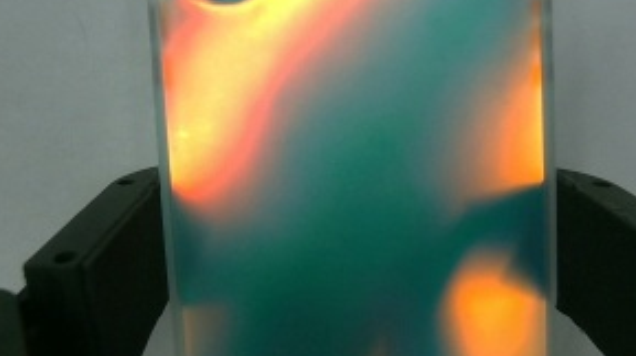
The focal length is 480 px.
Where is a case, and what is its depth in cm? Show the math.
Position in the image: (346, 117)
Edges: (161, 160), (551, 160)
Apparent size = 551 − 161 = 390 px
Real size ≈ 6.8 cm
Distance = focal length × real size / apparent size = 480 × 6.8 / 390 = 8.4 cm
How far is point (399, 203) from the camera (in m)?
0.08
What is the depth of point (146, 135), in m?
0.10
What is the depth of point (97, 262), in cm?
6.4
